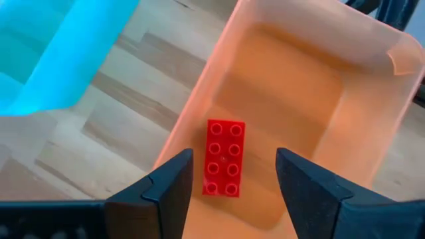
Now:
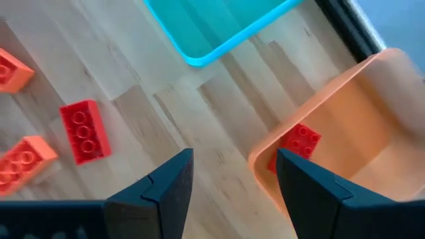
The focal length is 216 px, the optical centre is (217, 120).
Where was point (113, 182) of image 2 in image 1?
out of view
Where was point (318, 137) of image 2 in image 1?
[240, 126]
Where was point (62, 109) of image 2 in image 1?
out of view
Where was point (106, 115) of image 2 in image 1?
out of view
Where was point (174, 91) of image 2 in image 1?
[57, 146]
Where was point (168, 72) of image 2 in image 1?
[39, 127]
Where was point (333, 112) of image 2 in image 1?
[256, 83]
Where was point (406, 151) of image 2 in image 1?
[363, 91]
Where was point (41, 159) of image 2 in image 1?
out of view
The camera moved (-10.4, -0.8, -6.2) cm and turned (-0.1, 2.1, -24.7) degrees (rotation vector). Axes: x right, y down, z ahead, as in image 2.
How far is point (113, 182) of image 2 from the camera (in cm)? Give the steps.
Same point in image 1: out of view, so can't triangulate
Depth by eye ≈ 25.1 cm
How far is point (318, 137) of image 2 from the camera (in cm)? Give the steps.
Same point in image 1: (240, 126)
Lens distortion: small
With the camera's turn undone = (240, 126) rotated by (0.1, -2.1, 24.7) degrees = (228, 133)
Parallax in x = 228 − 318 = -90 px
Pixels from centre = 228 − 217 = 11 px
Depth = (focal length × move right − pixels from centre × move ahead) / parallax = (216 × (-10.4) − 11 × (-6.2)) / (-90) = (-2246.4 − (-68.2)) / (-90) = -2178.2 / (-90) = 24.2 cm
